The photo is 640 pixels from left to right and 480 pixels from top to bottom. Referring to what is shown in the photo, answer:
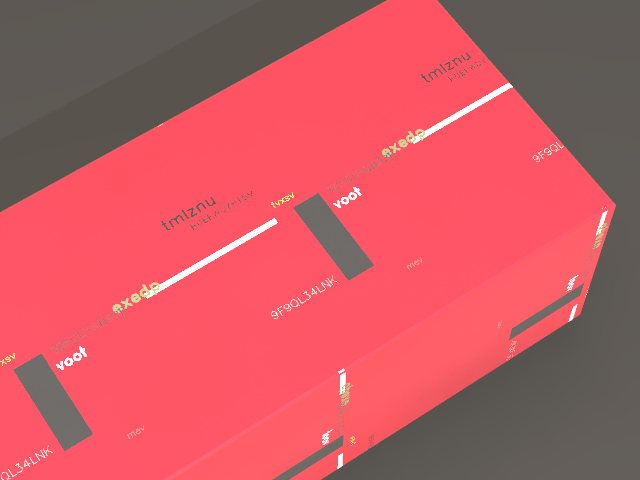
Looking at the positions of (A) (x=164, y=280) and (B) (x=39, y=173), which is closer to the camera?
(A) (x=164, y=280)

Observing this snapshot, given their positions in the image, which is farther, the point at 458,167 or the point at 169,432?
the point at 458,167

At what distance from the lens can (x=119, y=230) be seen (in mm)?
418

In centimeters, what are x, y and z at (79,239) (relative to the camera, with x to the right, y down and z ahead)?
(-6.3, 0.0, 41.7)

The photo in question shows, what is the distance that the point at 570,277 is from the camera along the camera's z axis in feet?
1.47

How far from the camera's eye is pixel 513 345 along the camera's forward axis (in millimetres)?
465

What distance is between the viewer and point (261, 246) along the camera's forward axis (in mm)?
416

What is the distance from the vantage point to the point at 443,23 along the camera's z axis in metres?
0.45

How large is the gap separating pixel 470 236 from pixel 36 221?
114mm

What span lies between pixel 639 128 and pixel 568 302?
0.08 metres

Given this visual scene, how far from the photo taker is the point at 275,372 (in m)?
0.40

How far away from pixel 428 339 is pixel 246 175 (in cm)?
6.5

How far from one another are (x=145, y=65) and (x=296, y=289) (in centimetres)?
14.4

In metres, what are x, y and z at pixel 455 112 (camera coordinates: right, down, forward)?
(0.037, -0.035, 0.435)

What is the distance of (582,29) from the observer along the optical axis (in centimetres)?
53.2

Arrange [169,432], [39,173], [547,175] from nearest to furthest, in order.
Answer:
1. [169,432]
2. [547,175]
3. [39,173]

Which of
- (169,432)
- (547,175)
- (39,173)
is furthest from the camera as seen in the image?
(39,173)

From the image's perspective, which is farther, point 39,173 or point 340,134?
point 39,173

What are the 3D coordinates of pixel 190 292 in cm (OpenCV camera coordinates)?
(-3.3, 1.3, 40.9)

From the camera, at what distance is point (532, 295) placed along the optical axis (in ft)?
1.44

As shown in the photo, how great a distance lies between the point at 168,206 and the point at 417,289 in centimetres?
6.9

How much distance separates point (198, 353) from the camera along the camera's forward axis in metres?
0.40

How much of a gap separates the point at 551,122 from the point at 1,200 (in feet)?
0.58
